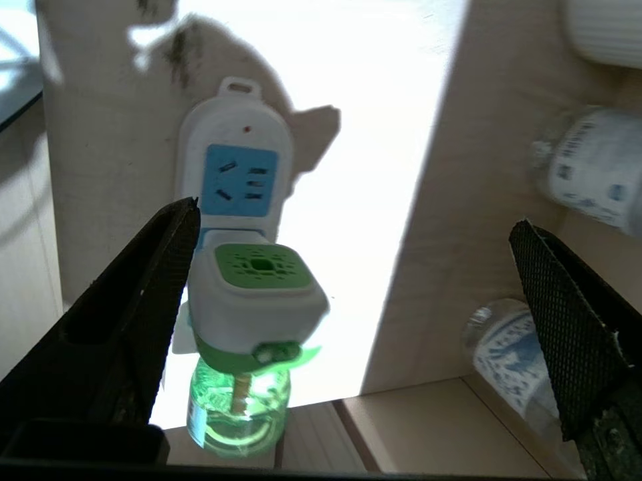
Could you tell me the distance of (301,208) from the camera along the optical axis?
0.259 m

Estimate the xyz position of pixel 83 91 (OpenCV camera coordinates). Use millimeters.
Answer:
(-109, -68, 196)

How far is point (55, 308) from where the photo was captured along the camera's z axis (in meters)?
1.030

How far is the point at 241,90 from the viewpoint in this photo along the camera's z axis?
216 mm

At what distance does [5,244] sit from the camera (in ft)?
3.086

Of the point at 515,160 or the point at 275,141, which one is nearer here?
the point at 275,141

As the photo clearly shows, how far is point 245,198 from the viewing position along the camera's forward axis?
0.687 ft

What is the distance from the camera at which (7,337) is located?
1.020 meters

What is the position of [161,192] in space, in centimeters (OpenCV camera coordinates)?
(-8.5, -2.6, 22.8)

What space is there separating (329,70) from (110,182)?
12.8cm

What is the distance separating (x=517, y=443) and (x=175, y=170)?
0.291m

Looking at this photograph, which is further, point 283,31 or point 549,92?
point 549,92

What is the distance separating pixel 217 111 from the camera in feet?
0.637

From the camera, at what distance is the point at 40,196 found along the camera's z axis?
36.49 inches

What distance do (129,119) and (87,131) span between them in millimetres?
20

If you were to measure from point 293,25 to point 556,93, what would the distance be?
195 mm

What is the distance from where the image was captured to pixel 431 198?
11.70 inches

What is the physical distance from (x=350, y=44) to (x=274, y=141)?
73 millimetres

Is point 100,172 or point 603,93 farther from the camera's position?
point 603,93

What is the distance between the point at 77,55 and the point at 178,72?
42 mm

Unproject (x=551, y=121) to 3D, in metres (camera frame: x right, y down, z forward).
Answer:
(0.162, -0.084, 0.303)
